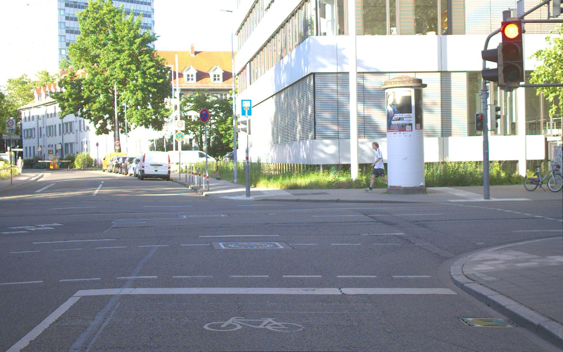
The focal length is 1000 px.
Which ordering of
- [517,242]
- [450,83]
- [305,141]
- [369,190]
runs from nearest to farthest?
[517,242] < [369,190] < [450,83] < [305,141]

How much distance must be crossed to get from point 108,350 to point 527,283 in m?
5.65

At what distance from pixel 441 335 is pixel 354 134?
38.5 meters

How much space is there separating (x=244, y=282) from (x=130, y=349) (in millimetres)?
4319

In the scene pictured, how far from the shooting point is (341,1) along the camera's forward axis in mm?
47785

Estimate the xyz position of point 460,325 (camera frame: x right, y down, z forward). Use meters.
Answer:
(1.70, 1.43, 9.48)

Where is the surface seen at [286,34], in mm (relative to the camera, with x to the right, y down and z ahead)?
(386, -8413, 61837)

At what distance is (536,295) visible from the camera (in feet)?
35.0

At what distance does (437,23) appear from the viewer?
5273 cm

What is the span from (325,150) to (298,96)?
29.8 ft

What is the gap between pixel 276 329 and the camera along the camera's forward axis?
915cm

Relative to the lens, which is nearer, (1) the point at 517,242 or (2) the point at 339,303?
(2) the point at 339,303

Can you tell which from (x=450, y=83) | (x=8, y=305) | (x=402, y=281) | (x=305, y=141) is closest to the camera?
(x=8, y=305)

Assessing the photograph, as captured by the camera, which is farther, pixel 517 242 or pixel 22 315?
pixel 517 242

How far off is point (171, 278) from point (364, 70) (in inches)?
1242

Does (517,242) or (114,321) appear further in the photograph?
(517,242)

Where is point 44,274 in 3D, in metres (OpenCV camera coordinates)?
(-3.16, 1.36, 13.48)

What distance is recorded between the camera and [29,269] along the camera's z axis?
14.2 m

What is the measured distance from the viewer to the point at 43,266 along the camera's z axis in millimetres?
14485

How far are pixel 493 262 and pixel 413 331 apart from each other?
5.54 metres

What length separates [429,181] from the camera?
3626 cm

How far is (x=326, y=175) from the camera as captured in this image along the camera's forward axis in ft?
135

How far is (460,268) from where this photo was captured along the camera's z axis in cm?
1398
